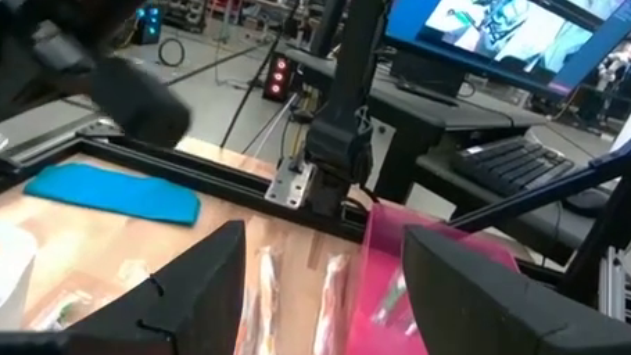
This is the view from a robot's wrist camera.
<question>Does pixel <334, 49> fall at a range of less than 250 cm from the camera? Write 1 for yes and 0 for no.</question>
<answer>1</answer>
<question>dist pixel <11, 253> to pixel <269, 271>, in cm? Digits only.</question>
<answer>25.2</answer>
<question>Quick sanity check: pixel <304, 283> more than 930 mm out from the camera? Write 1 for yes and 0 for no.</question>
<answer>0</answer>
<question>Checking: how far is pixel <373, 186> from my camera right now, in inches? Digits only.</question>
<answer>37.5</answer>
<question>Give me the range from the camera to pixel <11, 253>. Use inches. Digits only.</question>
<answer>12.6</answer>
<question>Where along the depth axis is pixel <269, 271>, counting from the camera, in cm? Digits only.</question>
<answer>49.5</answer>
